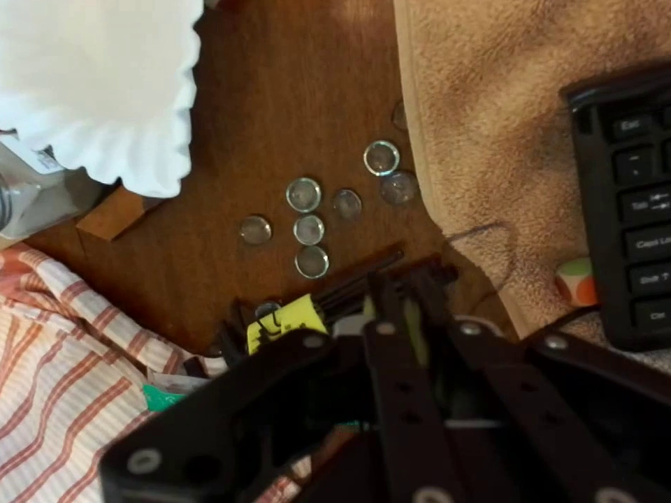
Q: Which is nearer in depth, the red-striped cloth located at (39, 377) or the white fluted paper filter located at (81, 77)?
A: The white fluted paper filter
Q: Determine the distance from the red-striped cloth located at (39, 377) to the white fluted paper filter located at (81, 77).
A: ~21.3 cm
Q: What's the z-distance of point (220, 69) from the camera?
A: ~29.2 cm
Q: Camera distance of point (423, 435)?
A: ~8.4 cm
